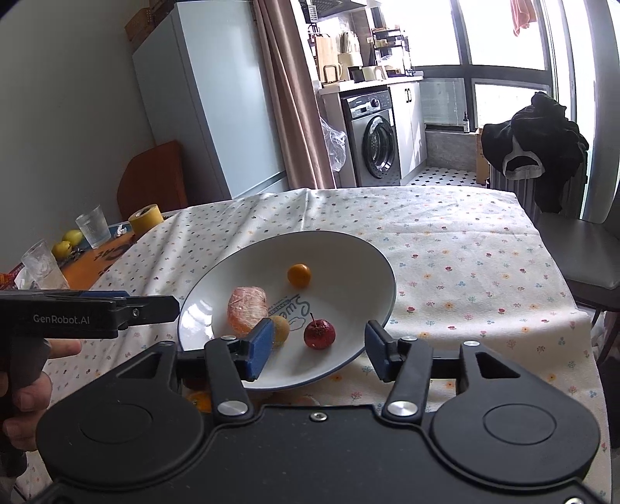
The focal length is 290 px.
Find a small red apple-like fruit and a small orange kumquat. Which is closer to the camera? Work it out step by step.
Small red apple-like fruit: pixel (319, 333), depth ≈ 22.8 cm
Small orange kumquat: pixel (299, 275), depth ≈ 30.1 cm
Depths: 22.8 < 30.1
Closer: small red apple-like fruit
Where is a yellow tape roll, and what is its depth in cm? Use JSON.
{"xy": [146, 217], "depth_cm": 55.8}
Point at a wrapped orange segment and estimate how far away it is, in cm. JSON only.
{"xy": [248, 304], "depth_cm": 27.4}
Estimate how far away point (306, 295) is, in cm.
29.5
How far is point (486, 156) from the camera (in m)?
0.949
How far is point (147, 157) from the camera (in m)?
1.114
